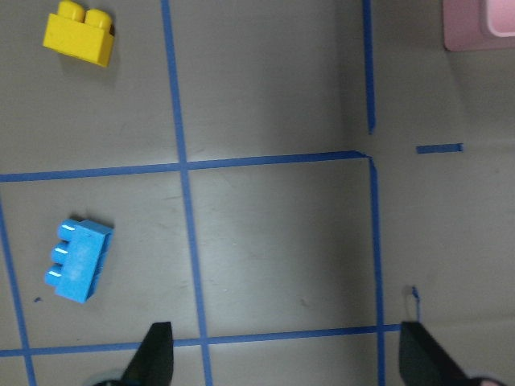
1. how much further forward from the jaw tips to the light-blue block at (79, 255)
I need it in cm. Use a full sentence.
For the fingertips to be even with the light-blue block at (79, 255), the arm must advance 28.8 cm.
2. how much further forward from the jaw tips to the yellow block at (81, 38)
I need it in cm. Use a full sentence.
For the fingertips to be even with the yellow block at (81, 38), the arm must advance 28.1 cm.
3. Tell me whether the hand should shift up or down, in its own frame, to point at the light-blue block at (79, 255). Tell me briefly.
The gripper should go down.
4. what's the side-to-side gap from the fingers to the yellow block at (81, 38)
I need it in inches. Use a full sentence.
The side offset from the fingertips to the yellow block at (81, 38) works out to 8.4 in to the left.
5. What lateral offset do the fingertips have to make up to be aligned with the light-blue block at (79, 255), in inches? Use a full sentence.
For the fingers to line up with the light-blue block at (79, 255), the hand should shift 9.1 in to the left.
